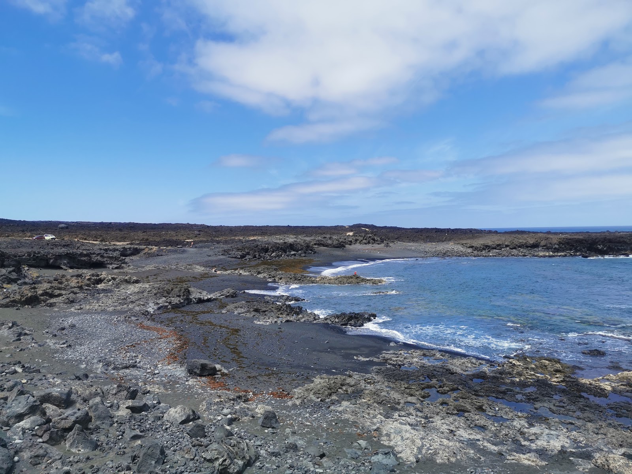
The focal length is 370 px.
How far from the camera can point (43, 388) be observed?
28.9 ft

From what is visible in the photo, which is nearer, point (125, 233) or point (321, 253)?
point (321, 253)

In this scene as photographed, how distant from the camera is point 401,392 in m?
10.5

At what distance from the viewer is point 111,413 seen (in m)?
7.66

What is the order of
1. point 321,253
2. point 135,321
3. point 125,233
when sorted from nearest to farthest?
point 135,321, point 321,253, point 125,233

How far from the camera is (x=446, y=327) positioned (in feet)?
60.1

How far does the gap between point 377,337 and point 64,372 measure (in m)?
11.7

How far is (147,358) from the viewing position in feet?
41.3

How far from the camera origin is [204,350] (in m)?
13.8

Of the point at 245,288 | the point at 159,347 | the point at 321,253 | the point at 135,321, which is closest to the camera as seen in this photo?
the point at 159,347

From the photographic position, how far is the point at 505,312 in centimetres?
2177

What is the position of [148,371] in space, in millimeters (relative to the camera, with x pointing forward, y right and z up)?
(11211, -5106, -4118)

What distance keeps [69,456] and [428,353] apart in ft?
38.7

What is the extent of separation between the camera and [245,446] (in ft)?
22.4

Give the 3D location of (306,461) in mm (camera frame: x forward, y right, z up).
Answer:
(6875, -174, -4196)

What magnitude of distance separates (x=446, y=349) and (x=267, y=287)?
681 inches

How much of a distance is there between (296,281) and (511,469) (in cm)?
2592

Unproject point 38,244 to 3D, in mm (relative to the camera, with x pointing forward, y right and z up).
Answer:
(43219, -32701, -906)

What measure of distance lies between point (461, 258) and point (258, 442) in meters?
56.3

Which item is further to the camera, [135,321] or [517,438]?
[135,321]

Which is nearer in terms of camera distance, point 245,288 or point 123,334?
point 123,334

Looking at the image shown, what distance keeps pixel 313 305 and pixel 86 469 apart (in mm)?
17758

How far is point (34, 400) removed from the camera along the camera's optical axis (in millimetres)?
7238
